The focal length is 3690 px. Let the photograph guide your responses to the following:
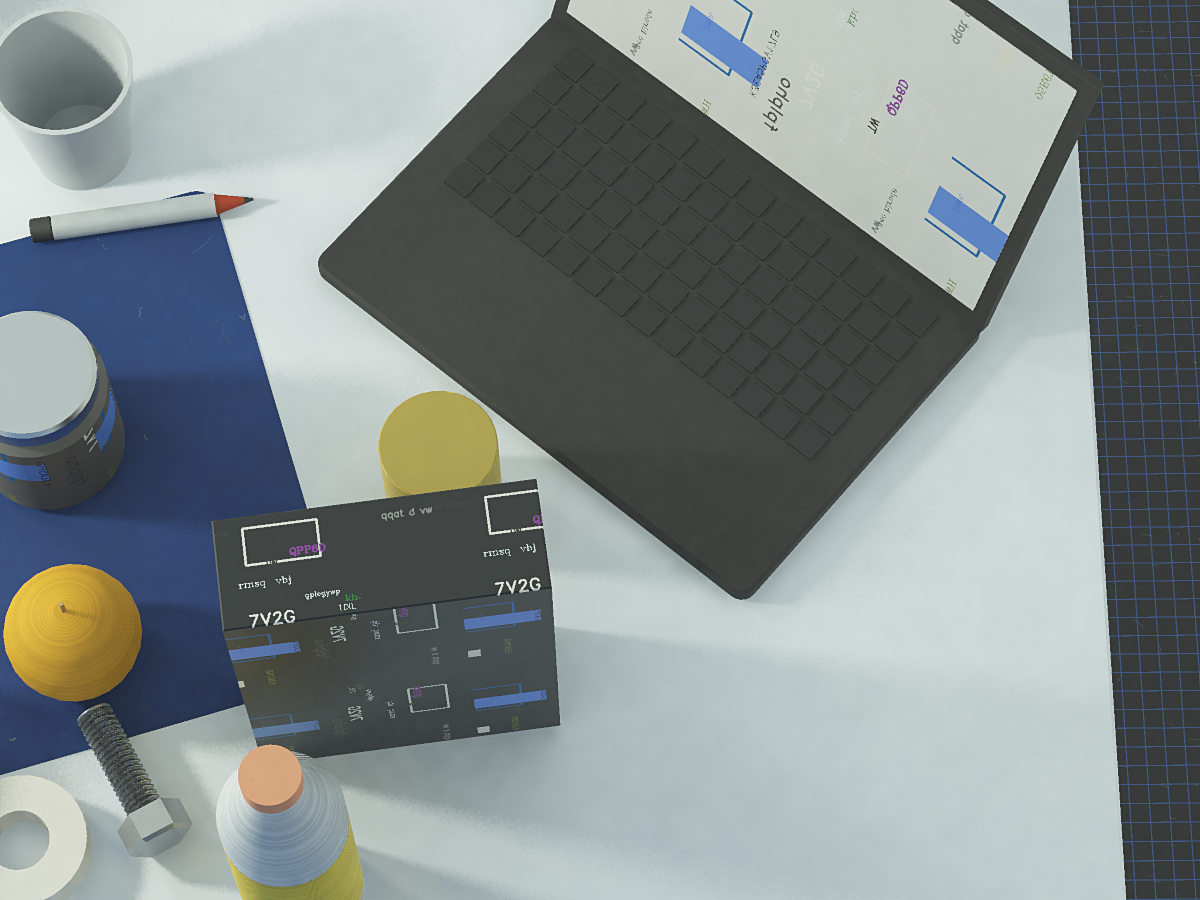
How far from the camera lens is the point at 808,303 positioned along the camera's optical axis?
2.03 meters

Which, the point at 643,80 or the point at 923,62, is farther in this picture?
the point at 643,80

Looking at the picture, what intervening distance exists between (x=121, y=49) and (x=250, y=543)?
0.37 meters

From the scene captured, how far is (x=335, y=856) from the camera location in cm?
179.4

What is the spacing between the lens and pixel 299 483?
6.570 ft

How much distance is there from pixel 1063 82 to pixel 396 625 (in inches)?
17.64

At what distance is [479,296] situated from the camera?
6.670 feet

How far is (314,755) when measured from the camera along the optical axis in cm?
193.6

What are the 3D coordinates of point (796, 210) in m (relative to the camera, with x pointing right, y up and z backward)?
(0.109, 0.133, -2.052)

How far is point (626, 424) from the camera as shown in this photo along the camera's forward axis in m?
2.00

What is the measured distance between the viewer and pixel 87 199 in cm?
207.2

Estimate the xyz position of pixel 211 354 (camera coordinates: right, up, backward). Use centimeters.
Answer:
(-21.4, 5.3, -203.3)

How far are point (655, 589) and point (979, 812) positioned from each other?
0.688 feet

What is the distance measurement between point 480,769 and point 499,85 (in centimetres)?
40.1

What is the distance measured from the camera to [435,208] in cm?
205.4

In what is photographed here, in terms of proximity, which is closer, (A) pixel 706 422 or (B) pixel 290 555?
(B) pixel 290 555
